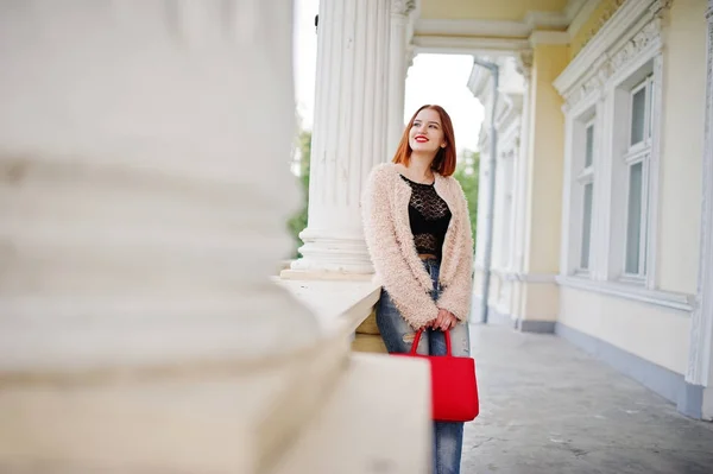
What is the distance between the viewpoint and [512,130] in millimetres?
11133

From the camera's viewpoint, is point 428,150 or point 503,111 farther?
point 503,111

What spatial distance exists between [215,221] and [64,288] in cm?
17

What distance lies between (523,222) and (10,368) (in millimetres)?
9527

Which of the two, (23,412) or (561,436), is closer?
(23,412)

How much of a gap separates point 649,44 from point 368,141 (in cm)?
375

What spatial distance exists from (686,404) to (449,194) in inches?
131

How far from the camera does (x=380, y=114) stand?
355cm

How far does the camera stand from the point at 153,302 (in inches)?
22.9

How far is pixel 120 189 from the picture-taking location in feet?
1.91

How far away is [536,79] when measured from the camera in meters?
9.14

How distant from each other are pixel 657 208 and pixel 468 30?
5197 mm

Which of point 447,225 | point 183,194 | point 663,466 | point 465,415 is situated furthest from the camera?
point 663,466

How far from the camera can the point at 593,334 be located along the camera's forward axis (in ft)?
23.6

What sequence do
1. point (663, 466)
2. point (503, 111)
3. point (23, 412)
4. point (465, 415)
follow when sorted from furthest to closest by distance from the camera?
point (503, 111) > point (663, 466) > point (465, 415) > point (23, 412)

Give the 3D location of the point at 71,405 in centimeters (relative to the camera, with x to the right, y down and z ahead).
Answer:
(-27, 16, 52)

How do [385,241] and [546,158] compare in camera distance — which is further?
[546,158]

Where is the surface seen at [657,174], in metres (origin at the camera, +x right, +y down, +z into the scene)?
(2.88, -0.60, 5.27)

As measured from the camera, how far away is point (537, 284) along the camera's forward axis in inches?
356

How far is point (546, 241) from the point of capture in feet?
29.9

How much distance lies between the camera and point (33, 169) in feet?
1.81

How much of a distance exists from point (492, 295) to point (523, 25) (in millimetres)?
5795

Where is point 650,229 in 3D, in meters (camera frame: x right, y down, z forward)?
(2.87, -0.07, 5.38)
